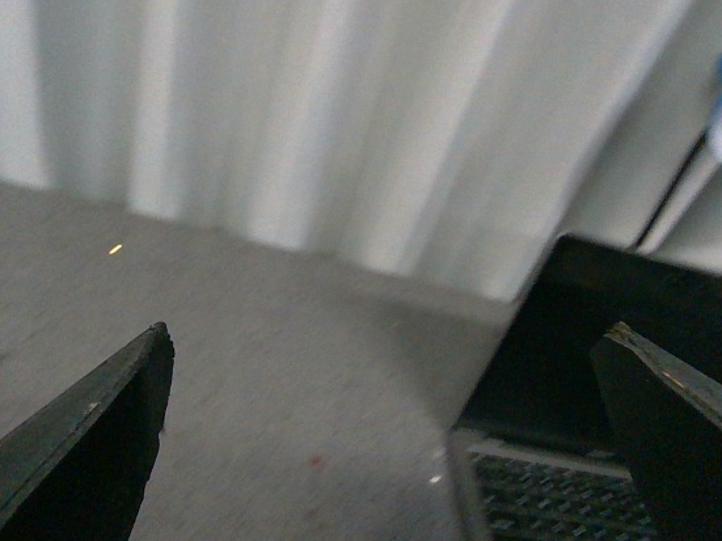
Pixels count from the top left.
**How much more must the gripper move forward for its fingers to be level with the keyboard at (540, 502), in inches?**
7.2 inches

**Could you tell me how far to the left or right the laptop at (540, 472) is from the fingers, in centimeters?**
Right by 17.1 centimeters

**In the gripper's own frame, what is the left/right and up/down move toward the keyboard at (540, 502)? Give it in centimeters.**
Right by 15.9 centimeters, down by 33.7 centimeters

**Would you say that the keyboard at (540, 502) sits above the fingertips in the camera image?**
No

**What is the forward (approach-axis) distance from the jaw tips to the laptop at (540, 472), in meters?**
0.215 meters

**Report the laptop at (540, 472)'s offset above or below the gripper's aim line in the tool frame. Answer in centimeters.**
Down by 34.2 centimeters

